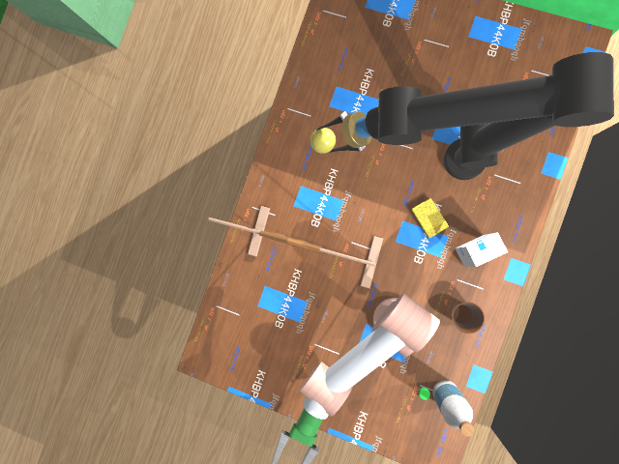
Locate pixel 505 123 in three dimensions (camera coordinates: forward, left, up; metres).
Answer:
(1.027, -0.432, 0.240)

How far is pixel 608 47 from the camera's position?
87.68 inches

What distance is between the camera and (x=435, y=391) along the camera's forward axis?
4.457 ft

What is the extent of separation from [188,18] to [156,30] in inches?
7.33

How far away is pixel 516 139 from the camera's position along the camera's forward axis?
1.03 metres

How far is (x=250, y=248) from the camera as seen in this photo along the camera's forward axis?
147.4cm

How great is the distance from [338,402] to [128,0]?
7.682 ft

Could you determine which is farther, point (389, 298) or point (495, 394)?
point (495, 394)

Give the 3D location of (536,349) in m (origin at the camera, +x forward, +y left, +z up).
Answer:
(2.000, -0.975, -0.505)

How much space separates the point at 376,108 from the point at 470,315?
71.2 cm

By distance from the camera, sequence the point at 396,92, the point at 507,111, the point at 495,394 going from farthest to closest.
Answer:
the point at 495,394 > the point at 396,92 > the point at 507,111

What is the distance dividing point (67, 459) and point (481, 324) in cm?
228.5

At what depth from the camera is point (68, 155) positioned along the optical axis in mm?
2535

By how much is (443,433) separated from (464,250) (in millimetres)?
556

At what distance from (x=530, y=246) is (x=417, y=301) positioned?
14.57 inches

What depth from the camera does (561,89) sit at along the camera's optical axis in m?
0.81

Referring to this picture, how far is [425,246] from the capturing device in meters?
1.42

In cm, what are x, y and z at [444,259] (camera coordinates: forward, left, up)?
(141.3, -40.9, -8.4)

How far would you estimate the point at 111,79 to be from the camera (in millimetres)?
2529

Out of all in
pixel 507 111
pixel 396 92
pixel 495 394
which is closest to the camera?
pixel 507 111

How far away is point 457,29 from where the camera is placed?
4.745ft

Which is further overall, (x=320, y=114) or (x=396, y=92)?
(x=320, y=114)
